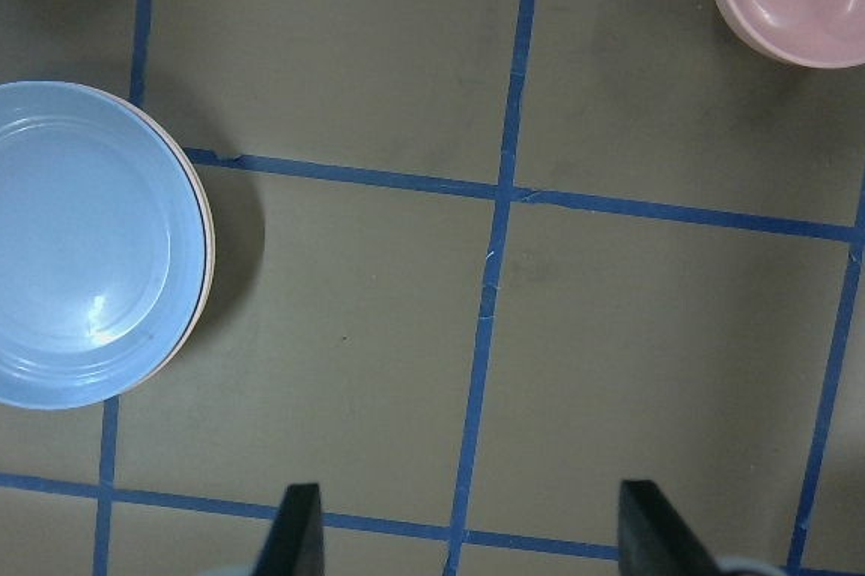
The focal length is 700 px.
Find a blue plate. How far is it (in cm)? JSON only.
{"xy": [71, 248], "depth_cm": 46.1}
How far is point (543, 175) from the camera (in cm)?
46.1
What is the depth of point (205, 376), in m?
0.48
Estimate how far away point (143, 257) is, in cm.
46.0
